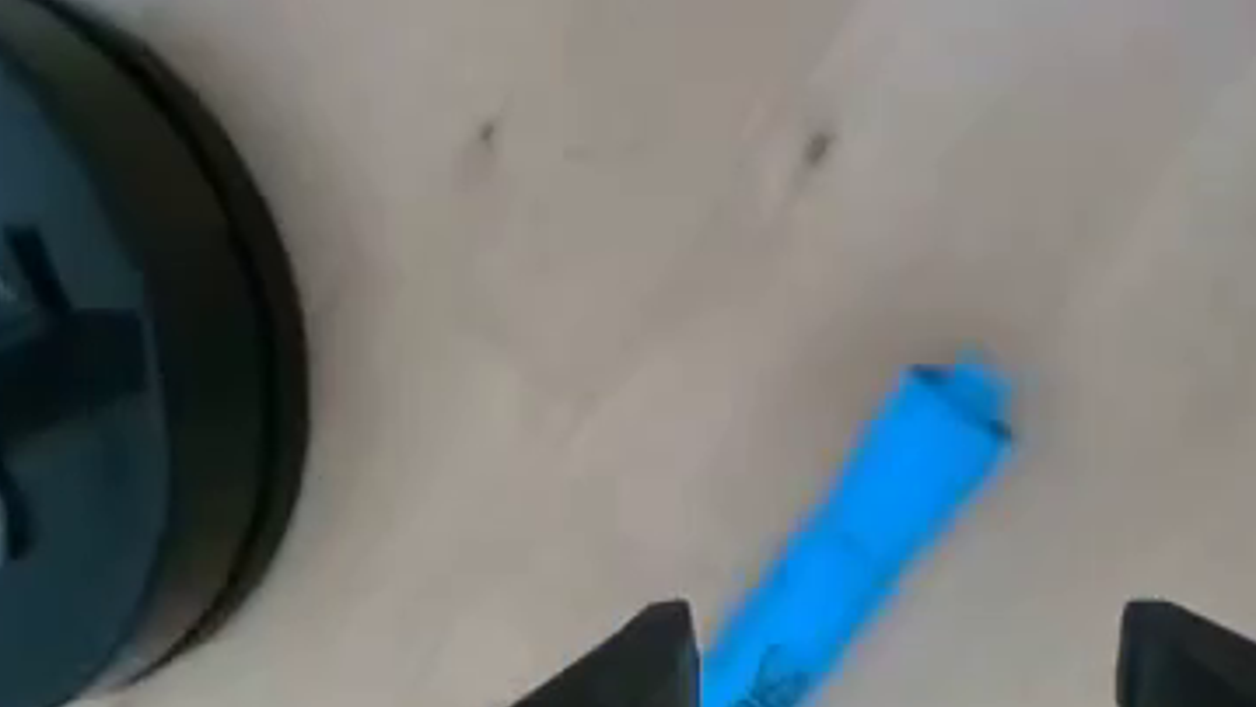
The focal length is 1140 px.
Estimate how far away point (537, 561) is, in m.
0.177
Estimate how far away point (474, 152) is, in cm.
16.8
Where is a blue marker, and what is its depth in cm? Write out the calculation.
Pixel: (851, 568)
Opposite edges: (777, 557), (866, 626)
Apparent size = √((866 - 777)² + (626 - 557)²) = 113 px
Actual size ≈ 1.6 cm
Distance from the camera = focal length · actual size / apparent size = 1140 · 1.6 / 113 = 16.1 cm
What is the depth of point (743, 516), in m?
0.169
